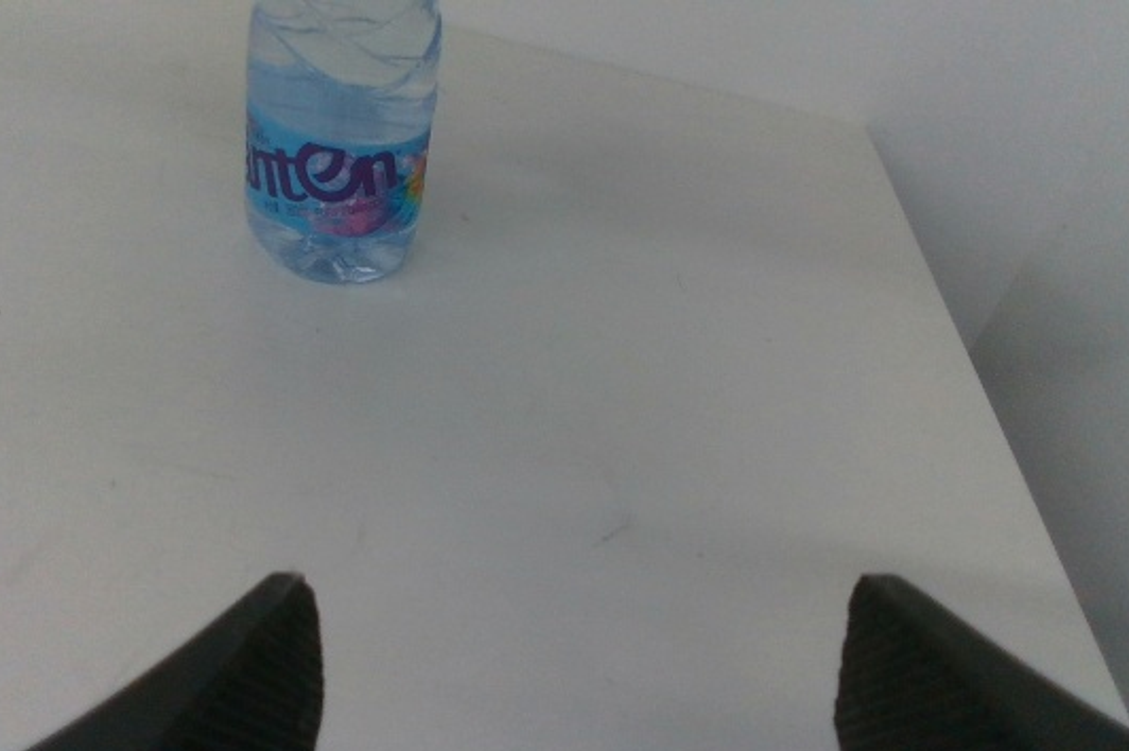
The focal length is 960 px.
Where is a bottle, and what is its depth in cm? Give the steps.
Position in the image: (344, 147)
Edges: (247, 139), (427, 143)
Span in pixels = √((427 − 247)² + (143 − 139)²) = 180 px
Physical span ≈ 6.4 cm
Distance from the camera = focal length × physical span ÷ span in pixels = 960 × 6.4 ÷ 180 = 34.1 cm
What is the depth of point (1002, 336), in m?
0.662
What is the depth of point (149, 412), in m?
0.302
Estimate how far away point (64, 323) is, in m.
0.323
